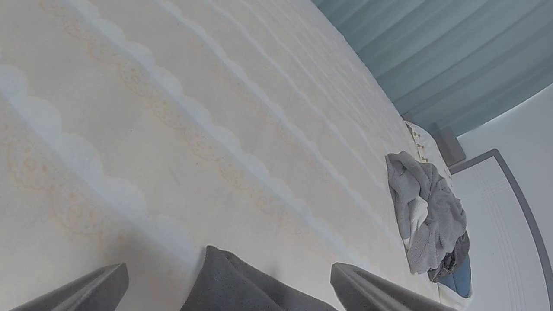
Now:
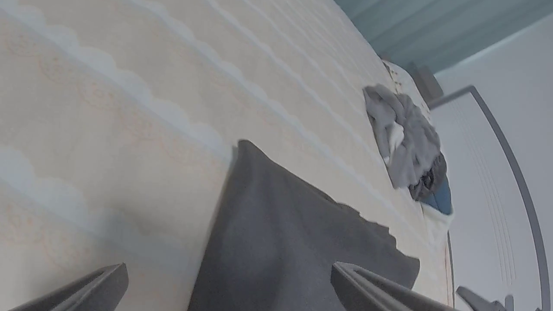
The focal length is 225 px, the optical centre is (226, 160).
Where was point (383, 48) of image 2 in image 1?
[406, 108]
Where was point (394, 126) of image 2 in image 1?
[418, 201]
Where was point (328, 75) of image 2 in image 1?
[349, 142]
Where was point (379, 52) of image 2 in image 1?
[402, 113]
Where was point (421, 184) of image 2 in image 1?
[441, 266]
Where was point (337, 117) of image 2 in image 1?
[354, 196]
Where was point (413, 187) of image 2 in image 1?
[432, 271]
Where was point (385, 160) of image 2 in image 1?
[405, 241]
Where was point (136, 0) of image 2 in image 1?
[118, 40]
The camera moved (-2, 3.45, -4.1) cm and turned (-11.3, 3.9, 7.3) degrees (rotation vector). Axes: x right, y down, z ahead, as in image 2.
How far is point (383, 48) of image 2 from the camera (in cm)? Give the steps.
In image 1: (406, 108)
Lens distortion: too large to triangulate
Estimated depth ≈ 126.7 cm
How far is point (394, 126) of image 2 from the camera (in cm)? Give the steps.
In image 1: (418, 201)
Lens distortion: too large to triangulate
Estimated depth ≈ 39.5 cm
